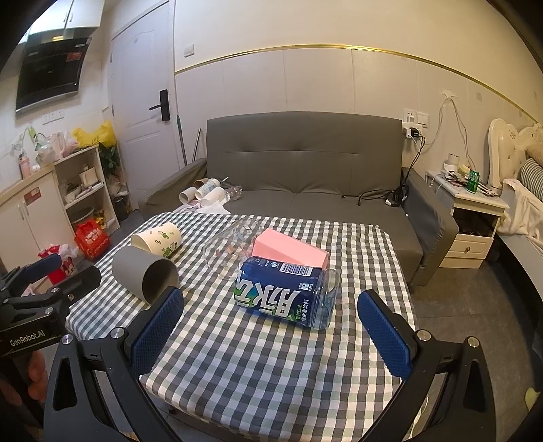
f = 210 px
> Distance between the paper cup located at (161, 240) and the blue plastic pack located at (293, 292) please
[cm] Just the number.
24.6
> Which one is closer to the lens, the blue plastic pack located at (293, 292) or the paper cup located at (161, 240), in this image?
blue plastic pack
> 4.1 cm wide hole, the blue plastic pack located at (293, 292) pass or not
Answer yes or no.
no
